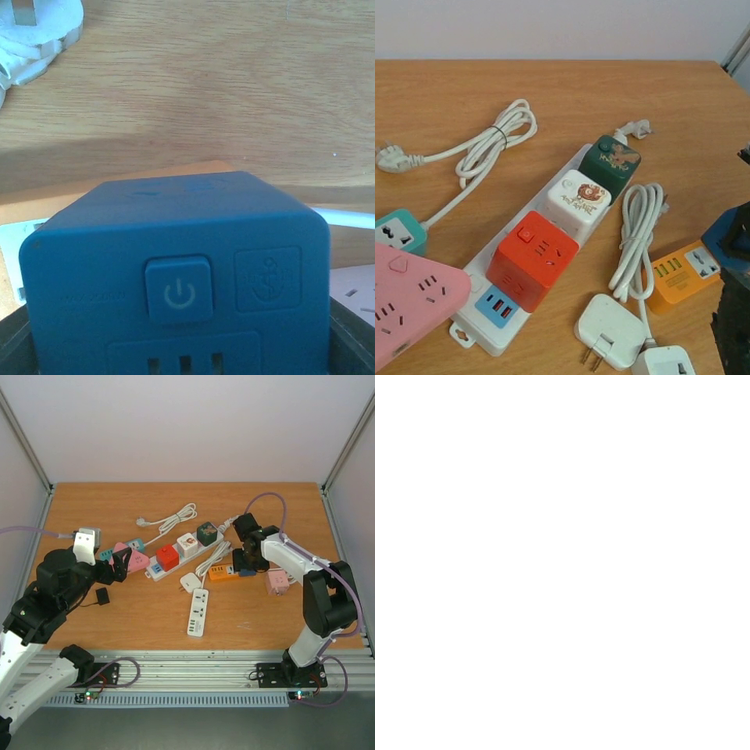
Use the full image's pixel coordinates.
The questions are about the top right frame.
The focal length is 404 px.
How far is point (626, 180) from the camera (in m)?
0.46
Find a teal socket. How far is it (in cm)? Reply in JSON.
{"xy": [394, 234], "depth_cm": 40.8}
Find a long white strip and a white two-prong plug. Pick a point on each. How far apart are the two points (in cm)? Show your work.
Long white strip: at (493, 314), depth ~ 37.6 cm
White two-prong plug: at (611, 329), depth ~ 40.6 cm
Gap across the image ~ 12.1 cm
Depth gap = 40.6 - 37.6 = 3.0 cm
Distance = sqrt(gap across the image**2 + depth gap**2) = sqrt(12.1**2 + 3.0**2) = 12.5 cm
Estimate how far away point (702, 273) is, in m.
0.46
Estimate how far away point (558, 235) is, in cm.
38.1
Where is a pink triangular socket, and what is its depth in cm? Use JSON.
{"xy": [385, 303], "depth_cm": 33.0}
